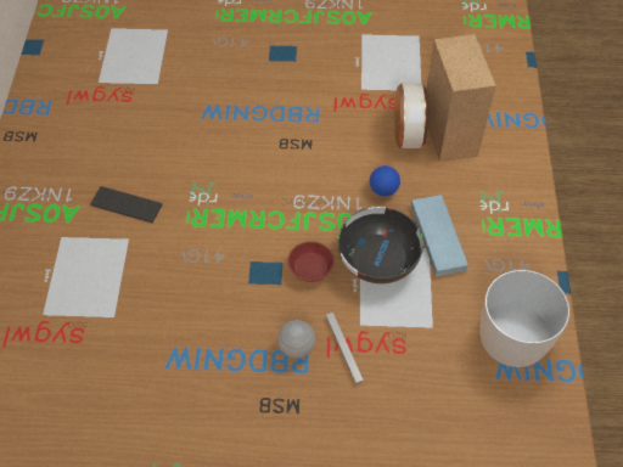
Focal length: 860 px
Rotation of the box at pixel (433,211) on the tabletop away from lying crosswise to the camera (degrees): 78
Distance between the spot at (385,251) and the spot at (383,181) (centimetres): 9.0
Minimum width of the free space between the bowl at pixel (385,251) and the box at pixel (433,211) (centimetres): 1.6
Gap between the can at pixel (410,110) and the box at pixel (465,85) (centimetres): 0.7
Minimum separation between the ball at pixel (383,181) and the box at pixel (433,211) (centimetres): 2.3
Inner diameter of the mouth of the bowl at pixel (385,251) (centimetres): 9.9
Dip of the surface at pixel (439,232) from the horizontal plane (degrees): 0
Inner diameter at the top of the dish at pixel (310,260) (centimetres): 5.2
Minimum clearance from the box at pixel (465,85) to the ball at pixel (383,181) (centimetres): 6.9
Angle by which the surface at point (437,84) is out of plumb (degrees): 0
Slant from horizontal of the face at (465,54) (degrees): 0
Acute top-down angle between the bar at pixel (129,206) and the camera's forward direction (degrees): 71
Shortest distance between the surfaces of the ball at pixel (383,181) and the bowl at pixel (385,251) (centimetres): 3.8
